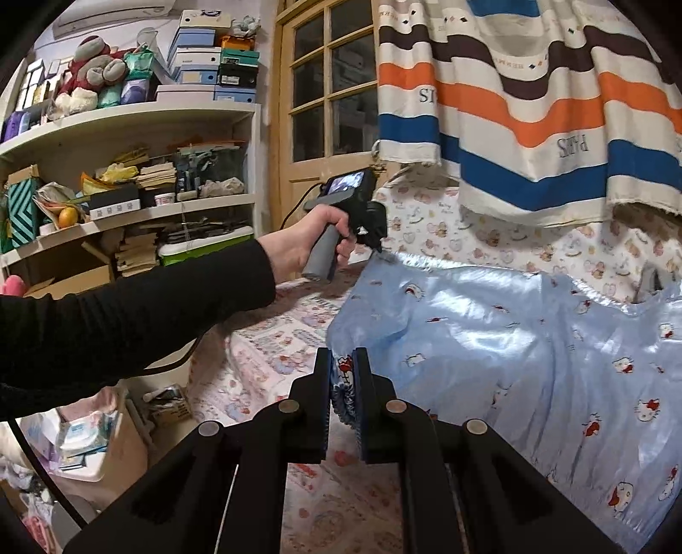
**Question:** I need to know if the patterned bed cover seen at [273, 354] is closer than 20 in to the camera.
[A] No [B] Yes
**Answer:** [B]

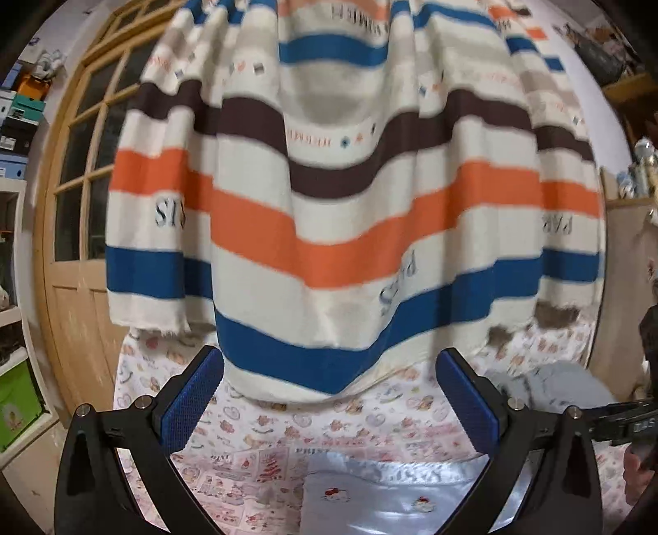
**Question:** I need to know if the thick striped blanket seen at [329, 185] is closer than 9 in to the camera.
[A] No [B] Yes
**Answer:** [A]

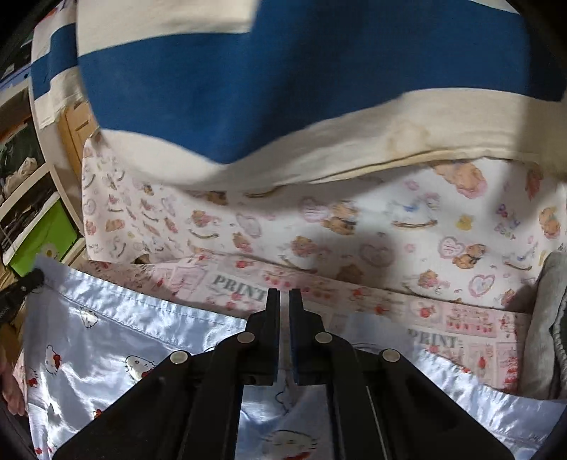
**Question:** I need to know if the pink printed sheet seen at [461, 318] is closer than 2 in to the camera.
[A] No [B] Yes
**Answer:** [A]

